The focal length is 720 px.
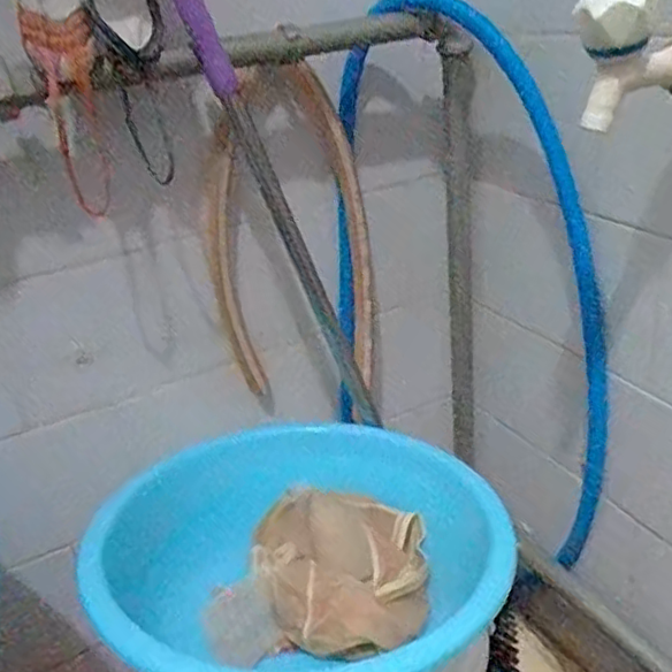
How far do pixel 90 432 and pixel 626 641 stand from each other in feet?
2.022

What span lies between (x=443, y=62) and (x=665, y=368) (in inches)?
14.32

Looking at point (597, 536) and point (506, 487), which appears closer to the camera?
point (597, 536)

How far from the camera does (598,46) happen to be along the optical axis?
0.418 meters

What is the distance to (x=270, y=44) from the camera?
2.129ft

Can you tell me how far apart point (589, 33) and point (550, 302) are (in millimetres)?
467

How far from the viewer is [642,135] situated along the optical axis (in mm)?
558

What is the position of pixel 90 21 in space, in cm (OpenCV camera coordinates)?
(-19.5, -25.0, 57.0)

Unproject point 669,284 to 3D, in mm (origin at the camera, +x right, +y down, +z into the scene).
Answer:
(282, -43, 608)

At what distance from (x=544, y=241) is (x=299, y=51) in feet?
1.134

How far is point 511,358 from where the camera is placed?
2.945 feet

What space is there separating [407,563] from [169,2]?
0.533m

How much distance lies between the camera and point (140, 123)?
611mm

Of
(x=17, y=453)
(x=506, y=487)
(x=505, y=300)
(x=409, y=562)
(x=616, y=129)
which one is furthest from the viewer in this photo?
(x=506, y=487)

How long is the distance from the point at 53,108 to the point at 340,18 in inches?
11.29

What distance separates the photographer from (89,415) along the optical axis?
0.773m

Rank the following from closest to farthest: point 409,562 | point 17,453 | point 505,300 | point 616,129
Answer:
point 616,129
point 409,562
point 17,453
point 505,300

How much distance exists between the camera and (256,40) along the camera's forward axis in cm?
63.7

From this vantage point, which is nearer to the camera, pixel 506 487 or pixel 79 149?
pixel 79 149

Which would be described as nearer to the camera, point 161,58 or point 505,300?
point 161,58

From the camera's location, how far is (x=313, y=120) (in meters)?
0.730

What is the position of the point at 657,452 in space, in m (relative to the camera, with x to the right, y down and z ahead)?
(0.301, 0.109, 0.672)

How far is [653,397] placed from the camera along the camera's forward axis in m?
0.659
